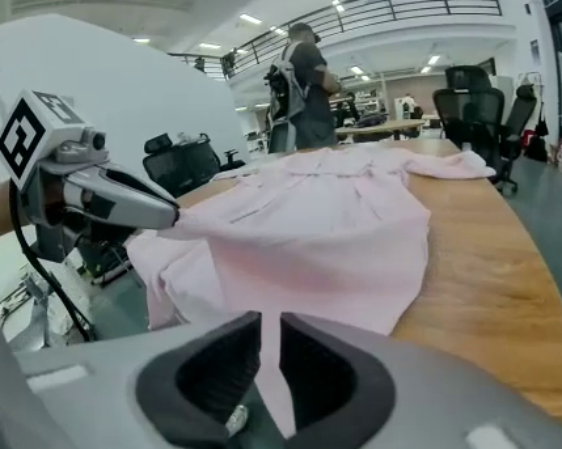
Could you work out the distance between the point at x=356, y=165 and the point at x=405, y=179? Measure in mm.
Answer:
198
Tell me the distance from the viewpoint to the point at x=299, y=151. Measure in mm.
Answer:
1100
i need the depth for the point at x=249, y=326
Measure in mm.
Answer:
95
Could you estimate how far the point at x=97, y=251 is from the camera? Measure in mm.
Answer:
1558
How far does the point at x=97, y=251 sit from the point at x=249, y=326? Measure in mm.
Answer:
2377
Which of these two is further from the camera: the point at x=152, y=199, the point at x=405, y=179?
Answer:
point at x=405, y=179
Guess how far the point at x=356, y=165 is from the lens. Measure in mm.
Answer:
553
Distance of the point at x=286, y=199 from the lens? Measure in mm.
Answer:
453
